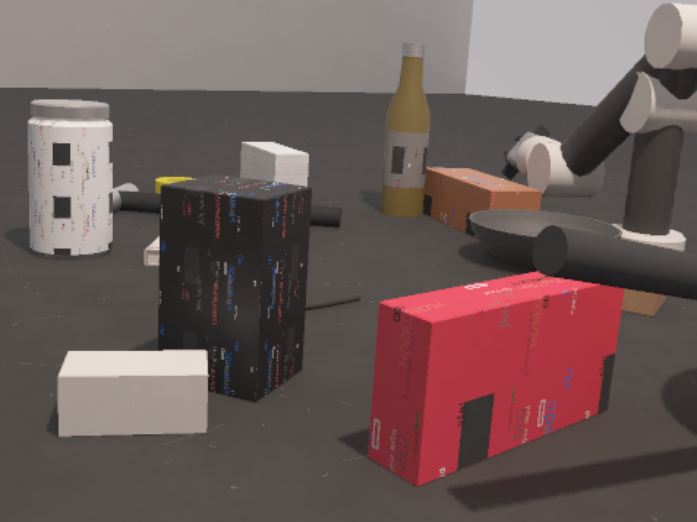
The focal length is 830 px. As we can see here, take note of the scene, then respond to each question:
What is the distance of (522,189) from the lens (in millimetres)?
1016

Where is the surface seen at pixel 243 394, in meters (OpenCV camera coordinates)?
(-0.064, 0.081, 0.512)

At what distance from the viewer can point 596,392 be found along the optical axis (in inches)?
20.42

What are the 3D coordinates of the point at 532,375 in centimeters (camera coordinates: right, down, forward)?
(10.3, 6.4, 46.8)

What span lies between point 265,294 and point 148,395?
3.59 inches

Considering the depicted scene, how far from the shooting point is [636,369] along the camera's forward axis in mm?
611

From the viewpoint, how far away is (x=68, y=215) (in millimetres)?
793

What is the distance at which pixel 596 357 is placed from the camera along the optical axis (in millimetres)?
509

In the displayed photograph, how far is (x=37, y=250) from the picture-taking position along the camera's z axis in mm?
808

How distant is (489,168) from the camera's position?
1.72m

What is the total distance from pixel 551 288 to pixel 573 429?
92 mm

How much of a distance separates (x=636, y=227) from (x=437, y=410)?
60.4 cm

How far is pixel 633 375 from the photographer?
0.60m

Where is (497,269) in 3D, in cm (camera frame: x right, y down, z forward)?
(15.7, 0.9, 87.8)

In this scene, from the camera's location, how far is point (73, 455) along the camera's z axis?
0.43 metres
